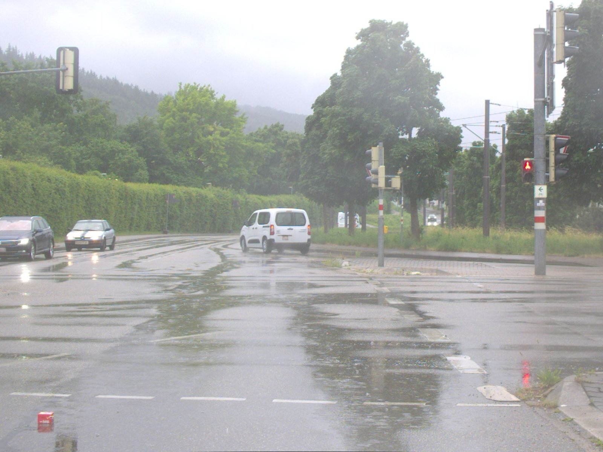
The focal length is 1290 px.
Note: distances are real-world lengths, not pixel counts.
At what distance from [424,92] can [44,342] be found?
39665 millimetres

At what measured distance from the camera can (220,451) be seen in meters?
8.10

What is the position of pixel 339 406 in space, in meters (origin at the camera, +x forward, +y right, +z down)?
(10.06, 0.30, 1.39)

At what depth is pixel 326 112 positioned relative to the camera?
64295 millimetres

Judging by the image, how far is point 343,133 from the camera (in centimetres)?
5339

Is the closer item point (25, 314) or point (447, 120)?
point (25, 314)

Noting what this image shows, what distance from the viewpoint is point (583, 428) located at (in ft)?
29.4

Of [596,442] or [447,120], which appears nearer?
[596,442]

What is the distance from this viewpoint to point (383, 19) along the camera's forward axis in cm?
5440

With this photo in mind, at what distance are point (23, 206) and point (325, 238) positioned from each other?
14.8 metres

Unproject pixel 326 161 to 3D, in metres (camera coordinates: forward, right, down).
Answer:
(64.15, 1.23, -3.20)

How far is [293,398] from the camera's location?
10.4 m

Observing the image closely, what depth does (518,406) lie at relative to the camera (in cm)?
999

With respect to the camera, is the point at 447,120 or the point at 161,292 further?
the point at 447,120

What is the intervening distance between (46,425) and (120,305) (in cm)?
1149

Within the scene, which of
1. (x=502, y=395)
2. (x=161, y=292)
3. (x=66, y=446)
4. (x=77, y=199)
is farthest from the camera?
(x=77, y=199)

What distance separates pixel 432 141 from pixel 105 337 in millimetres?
37904

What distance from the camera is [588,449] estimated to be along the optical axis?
26.7 feet

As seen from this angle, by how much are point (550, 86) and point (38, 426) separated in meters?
24.6

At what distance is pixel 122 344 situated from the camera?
14.4 metres

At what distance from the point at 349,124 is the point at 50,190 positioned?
22112 millimetres

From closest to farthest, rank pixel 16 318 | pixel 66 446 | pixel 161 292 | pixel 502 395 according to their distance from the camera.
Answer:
pixel 66 446 → pixel 502 395 → pixel 16 318 → pixel 161 292

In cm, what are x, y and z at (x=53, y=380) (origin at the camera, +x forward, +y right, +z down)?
(1135, -218, 135)
